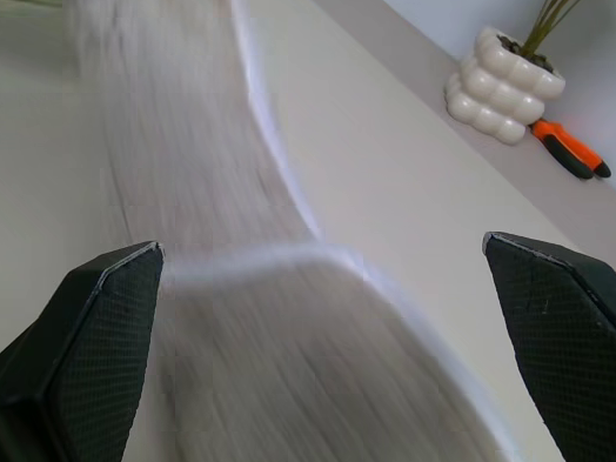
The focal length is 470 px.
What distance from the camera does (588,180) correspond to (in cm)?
51.2

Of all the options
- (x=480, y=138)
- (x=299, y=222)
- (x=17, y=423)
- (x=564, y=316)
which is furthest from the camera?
(x=480, y=138)

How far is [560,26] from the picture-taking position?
54.0 centimetres

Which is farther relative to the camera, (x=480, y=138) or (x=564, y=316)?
(x=480, y=138)

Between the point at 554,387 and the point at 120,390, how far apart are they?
0.07 meters

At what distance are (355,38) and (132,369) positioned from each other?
52.4cm

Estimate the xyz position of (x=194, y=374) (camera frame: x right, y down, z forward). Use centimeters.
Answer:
(-3.6, 4.6, 14.7)

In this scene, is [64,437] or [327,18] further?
[327,18]

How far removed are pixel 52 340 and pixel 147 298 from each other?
31 mm

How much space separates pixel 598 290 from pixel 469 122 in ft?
1.49

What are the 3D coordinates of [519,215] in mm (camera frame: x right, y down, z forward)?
(167, -12, 377)

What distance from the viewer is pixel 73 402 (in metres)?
0.06

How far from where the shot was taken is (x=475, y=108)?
0.48m

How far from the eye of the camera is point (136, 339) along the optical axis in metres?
0.08

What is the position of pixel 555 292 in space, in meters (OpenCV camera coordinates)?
(0.041, 0.010, 0.078)

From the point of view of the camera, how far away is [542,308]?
8.2 cm

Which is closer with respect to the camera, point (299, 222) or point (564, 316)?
point (564, 316)

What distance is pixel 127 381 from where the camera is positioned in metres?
0.08

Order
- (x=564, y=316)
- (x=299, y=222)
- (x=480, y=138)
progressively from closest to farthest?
(x=564, y=316)
(x=299, y=222)
(x=480, y=138)

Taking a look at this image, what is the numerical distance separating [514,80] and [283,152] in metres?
0.29

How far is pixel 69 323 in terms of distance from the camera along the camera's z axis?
0.06 m

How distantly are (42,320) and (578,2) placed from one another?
0.63m

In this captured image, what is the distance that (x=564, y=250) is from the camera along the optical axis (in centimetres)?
8.4
